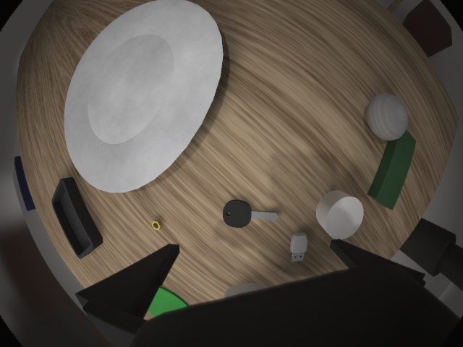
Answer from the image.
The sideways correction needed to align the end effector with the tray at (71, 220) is 29.2 cm left.
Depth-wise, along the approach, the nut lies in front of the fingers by 7.4 cm.
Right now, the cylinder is 7.8 cm from the gripper tips.
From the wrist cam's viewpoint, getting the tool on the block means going up.
